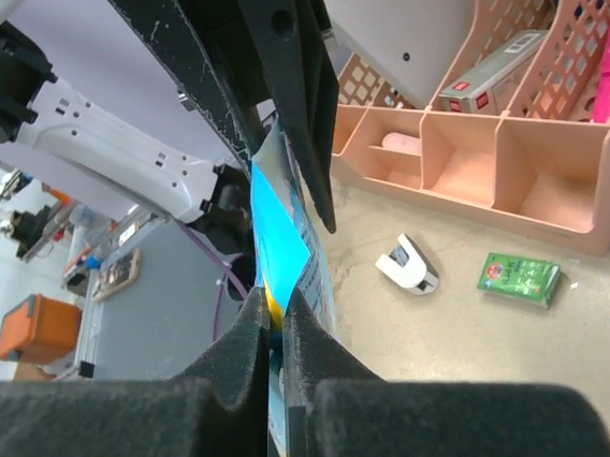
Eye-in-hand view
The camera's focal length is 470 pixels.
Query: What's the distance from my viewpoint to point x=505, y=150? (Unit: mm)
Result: 398 millimetres
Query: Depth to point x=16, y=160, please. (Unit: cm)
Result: 98.2 centimetres
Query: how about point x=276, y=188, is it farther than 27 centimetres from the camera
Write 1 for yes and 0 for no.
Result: 0
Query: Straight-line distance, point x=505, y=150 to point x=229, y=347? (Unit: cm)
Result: 36.6 centimetres
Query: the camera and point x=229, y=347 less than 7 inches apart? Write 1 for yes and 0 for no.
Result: 1
